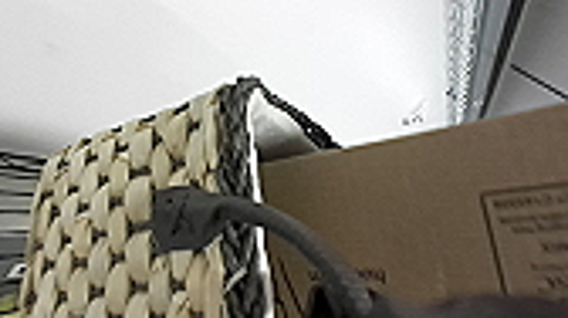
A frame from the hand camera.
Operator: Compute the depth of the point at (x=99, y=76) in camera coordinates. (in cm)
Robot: about 45.7 centimeters
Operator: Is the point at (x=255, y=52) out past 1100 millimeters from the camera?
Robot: no
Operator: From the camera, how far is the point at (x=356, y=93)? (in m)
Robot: about 0.988 meters
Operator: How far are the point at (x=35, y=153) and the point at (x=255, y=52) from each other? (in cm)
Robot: about 42.1 centimeters
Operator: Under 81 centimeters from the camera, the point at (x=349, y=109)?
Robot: no
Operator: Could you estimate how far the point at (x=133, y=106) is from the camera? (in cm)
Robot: about 52.7 centimeters
